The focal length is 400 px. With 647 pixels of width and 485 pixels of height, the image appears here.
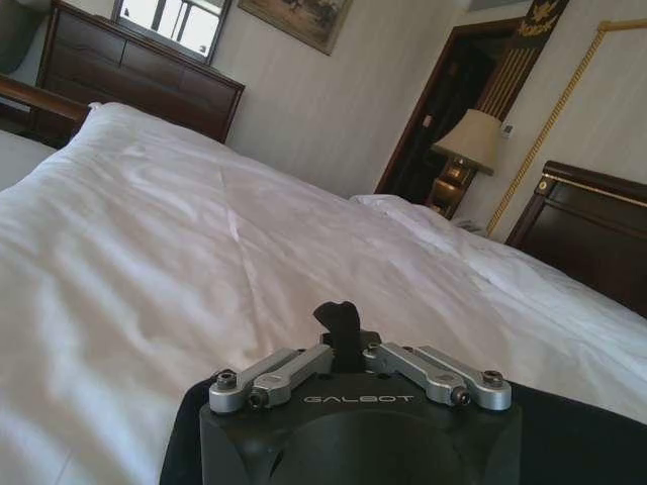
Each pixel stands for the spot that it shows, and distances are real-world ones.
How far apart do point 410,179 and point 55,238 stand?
12.045ft

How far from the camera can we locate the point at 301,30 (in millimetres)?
3170

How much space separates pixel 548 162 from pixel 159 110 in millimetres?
2437

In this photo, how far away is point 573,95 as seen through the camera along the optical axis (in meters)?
2.29

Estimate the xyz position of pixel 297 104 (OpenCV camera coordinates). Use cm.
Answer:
(-24.5, -122.6, 339.8)

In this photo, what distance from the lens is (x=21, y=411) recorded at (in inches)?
8.51

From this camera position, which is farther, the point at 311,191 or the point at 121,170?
the point at 311,191

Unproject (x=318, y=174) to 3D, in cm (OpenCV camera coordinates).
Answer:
(-6.9, -68.4, 370.3)

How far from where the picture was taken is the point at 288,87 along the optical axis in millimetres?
3318

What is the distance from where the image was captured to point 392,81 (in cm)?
358.3

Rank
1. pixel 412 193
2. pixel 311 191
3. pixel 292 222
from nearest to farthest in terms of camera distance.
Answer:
pixel 292 222
pixel 311 191
pixel 412 193

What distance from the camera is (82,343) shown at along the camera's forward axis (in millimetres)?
289

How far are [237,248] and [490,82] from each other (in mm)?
2921

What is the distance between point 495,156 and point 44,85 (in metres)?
2.82

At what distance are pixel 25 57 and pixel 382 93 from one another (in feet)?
8.80

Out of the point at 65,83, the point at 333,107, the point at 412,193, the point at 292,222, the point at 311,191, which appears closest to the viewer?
the point at 292,222

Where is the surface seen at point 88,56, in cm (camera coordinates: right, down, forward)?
(-144.9, -117.0, 240.3)

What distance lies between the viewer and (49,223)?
430 millimetres

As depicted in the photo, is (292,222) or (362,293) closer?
(362,293)

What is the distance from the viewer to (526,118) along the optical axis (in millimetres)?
2540

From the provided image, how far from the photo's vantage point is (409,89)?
3.67m

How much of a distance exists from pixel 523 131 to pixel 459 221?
72.9cm
